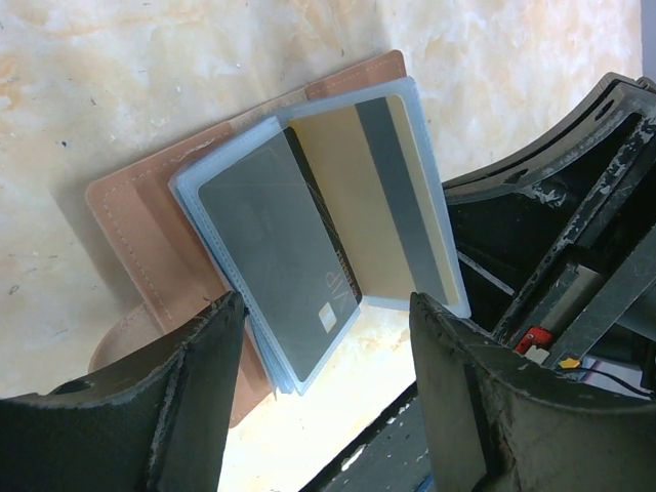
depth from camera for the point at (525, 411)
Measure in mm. It's 63 mm away.
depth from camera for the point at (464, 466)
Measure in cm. 9.1 cm or so.
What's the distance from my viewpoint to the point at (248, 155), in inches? 6.0 in.
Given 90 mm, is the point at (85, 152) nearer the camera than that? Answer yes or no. No.
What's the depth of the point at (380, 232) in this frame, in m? I'd estimate 0.172 m.
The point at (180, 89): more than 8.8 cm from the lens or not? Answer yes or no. Yes.
